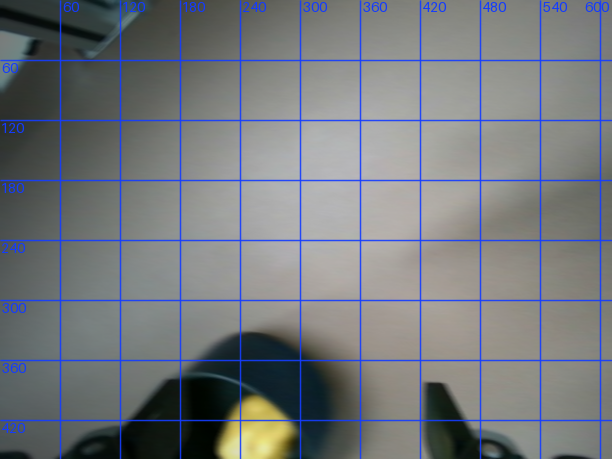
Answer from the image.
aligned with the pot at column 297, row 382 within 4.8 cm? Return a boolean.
false

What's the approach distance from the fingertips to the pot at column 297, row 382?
approximately 19.3 cm

